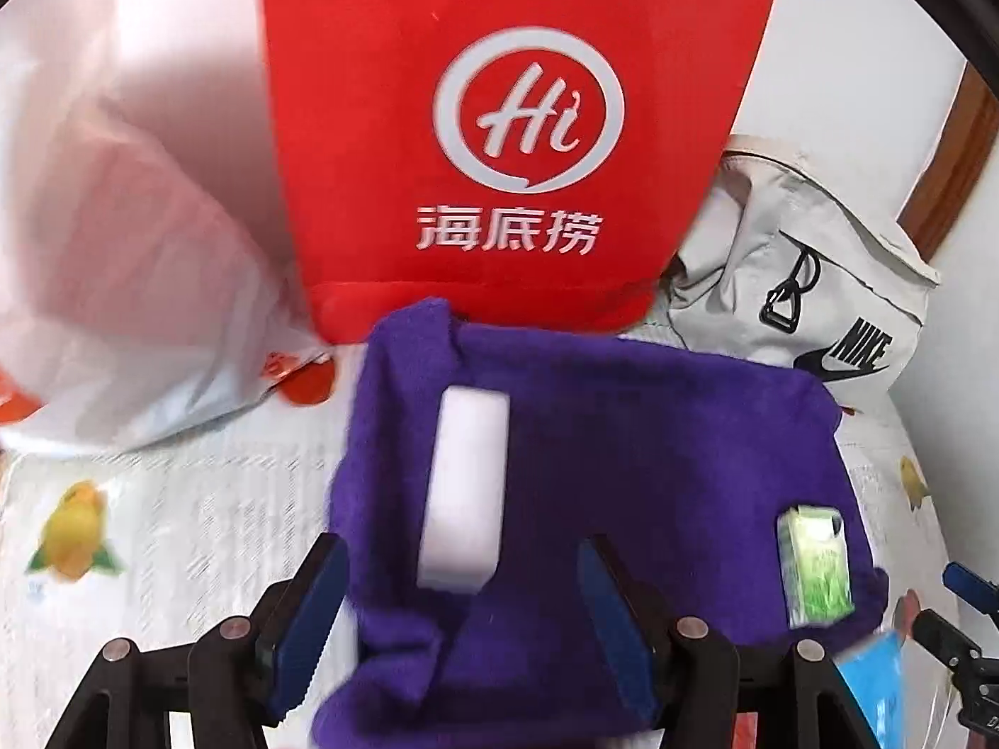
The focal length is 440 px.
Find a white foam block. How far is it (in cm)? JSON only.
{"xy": [466, 492], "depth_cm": 17.1}
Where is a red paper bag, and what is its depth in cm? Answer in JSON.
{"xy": [506, 129], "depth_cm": 15.6}
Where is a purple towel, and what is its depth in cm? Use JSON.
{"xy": [613, 449], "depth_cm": 25.0}
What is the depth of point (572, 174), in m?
0.18
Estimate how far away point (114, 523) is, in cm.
18.9
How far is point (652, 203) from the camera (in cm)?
19.6
